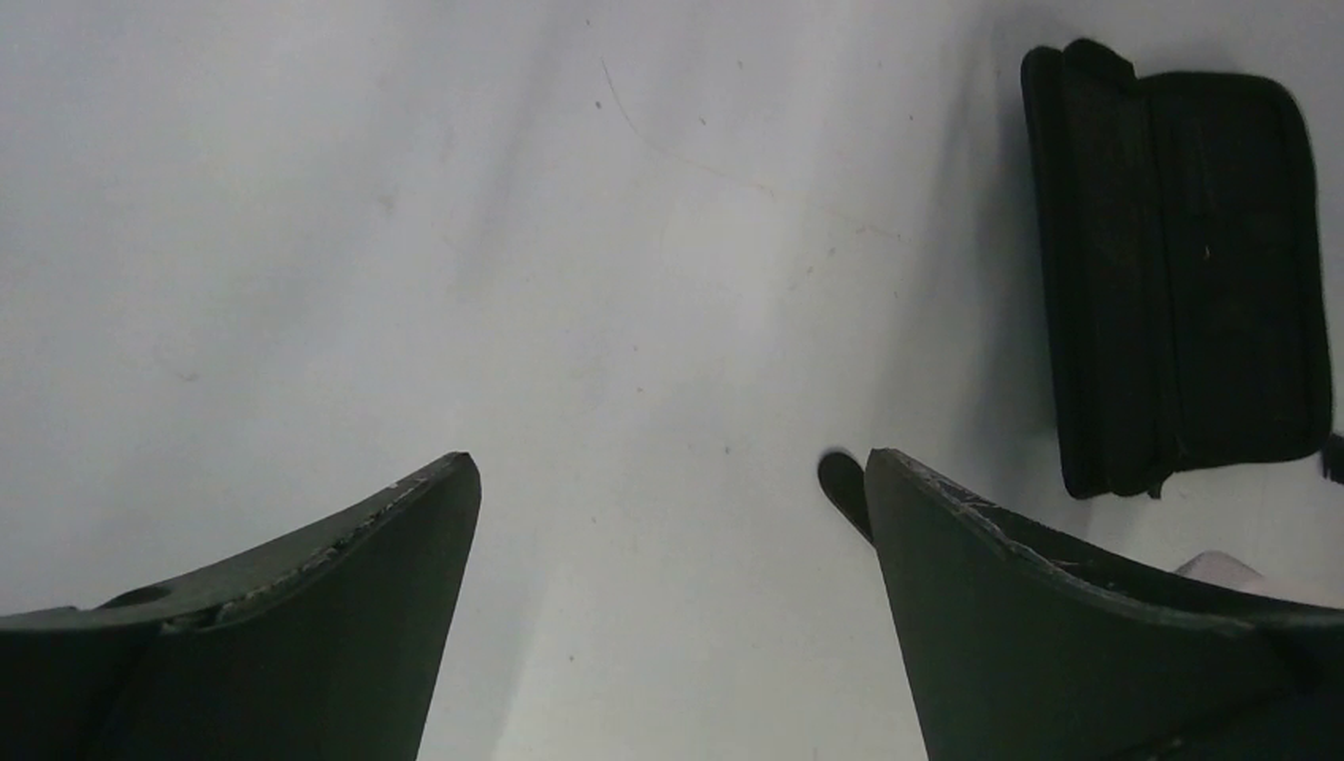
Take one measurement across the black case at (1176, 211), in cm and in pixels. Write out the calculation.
True size ≈ 21.7 cm
Endpoints: (1162, 74), (1203, 467)
Apparent size = sqrt((1203 - 1162)^2 + (467 - 74)^2) = 395 px
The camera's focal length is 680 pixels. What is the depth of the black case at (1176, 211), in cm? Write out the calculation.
Distance = focal length * true size / apparent size = 680 * 21.7 / 395 = 37.4 cm
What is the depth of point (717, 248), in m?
0.298
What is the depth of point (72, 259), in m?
0.226
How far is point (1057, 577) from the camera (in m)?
0.077
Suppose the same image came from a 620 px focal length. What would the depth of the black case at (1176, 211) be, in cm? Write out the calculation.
Distance = focal length * true size / apparent size = 620 * 21.7 / 395 = 34.1 cm
